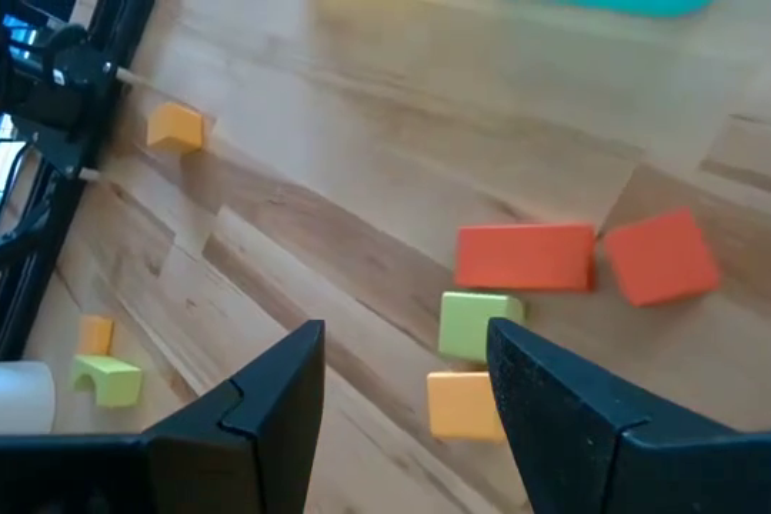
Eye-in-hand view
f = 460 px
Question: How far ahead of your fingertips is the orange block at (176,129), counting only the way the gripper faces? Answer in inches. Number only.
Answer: 11.3

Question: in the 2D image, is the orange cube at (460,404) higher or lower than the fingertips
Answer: Lower.

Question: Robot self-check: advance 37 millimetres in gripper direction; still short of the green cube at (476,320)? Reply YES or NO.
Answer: YES.

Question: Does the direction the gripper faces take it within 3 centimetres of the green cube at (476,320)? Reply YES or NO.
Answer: NO.

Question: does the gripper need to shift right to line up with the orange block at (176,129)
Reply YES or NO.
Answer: NO.

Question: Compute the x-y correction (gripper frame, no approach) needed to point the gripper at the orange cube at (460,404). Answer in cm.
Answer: right: 3.2, then down: 7.9

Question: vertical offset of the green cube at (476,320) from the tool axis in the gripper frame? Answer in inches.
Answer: down: 1.7

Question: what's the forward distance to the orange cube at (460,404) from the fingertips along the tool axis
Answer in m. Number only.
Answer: 0.075

